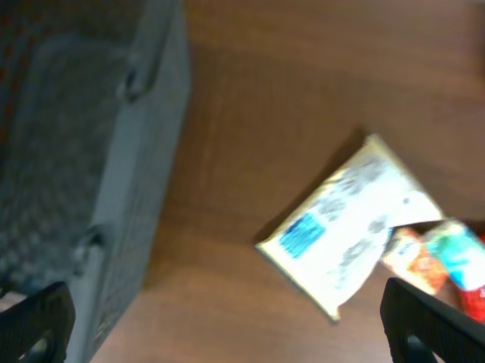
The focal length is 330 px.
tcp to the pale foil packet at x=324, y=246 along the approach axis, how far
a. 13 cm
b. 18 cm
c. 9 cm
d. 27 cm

d. 27 cm

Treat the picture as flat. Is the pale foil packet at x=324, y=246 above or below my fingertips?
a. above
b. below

a. above

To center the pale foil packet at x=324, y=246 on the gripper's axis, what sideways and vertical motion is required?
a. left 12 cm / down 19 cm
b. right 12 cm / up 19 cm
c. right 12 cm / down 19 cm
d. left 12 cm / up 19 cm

c. right 12 cm / down 19 cm

